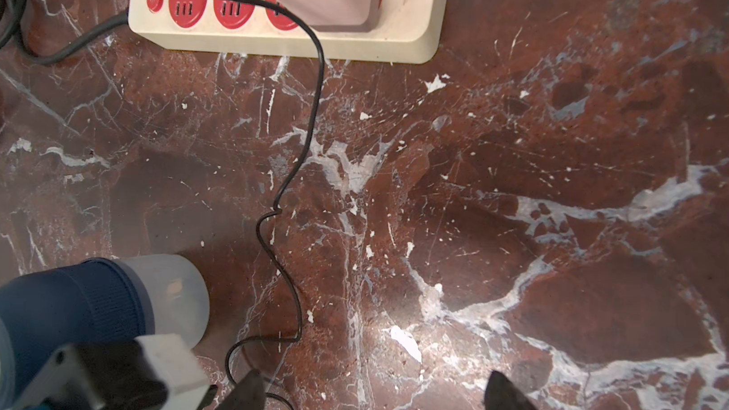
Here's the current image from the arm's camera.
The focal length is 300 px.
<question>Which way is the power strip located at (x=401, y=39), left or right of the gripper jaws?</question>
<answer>right</answer>
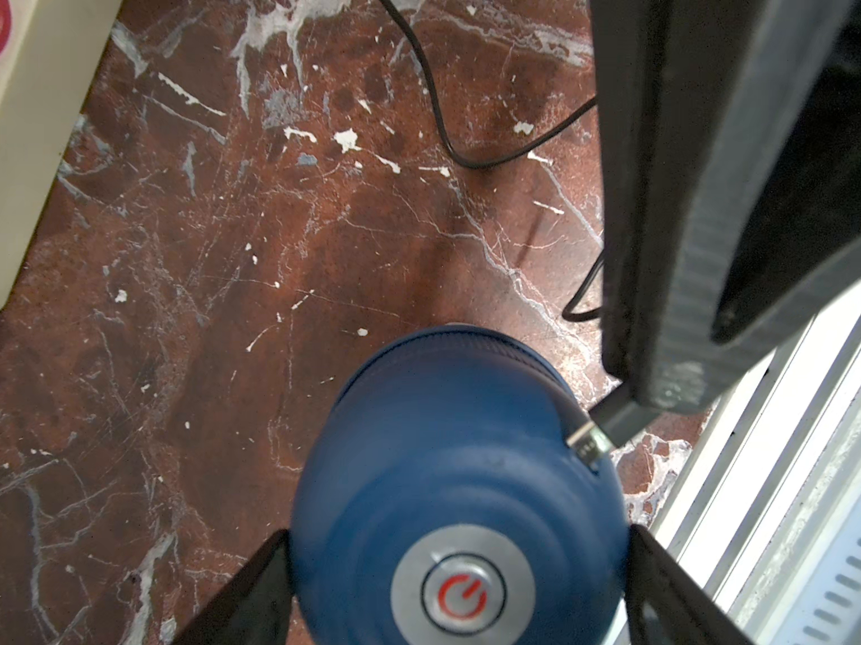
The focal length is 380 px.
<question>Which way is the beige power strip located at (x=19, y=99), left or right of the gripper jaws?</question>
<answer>left</answer>
